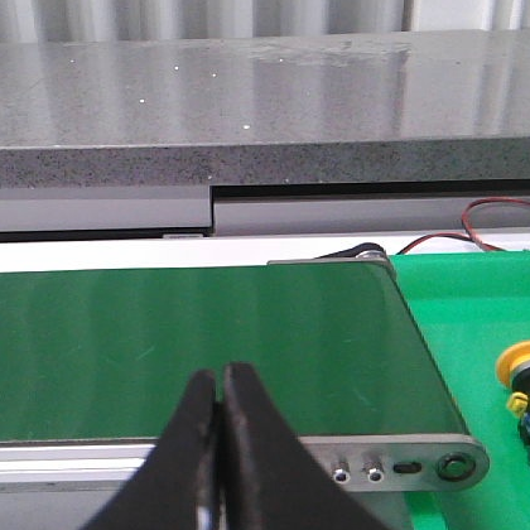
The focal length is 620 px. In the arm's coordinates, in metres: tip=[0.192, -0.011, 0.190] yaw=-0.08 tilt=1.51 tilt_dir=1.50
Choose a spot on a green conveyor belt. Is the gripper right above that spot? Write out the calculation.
Green conveyor belt: pixel (107, 350)
Where the gripper would land: below the picture
Gap right in the picture ≈ -0.065 m
Gap up in the picture ≈ 0.175 m
Picture right, in the arm's axes = (cos(yaw), sin(yaw)) = (cos(-0.08), sin(-0.08)) = (0.997, -0.080)
Picture up, in the arm's axes = (-sin(yaw), cos(yaw)) = (0.080, 0.997)
Move = gap right · picture right + gap up · picture up = -0.065 · (0.997, -0.080) + 0.175 · (0.080, 0.997) = (-0.051, 0.180) m
Goal = tip + move = (0.192, -0.011) + (-0.051, 0.180) = (0.141, 0.169) m
Distance to move = √((-0.051)² + 0.180²) = 0.187 m
Lined up (within 0.02 m)? 0.187 ≥ 0.02, so no
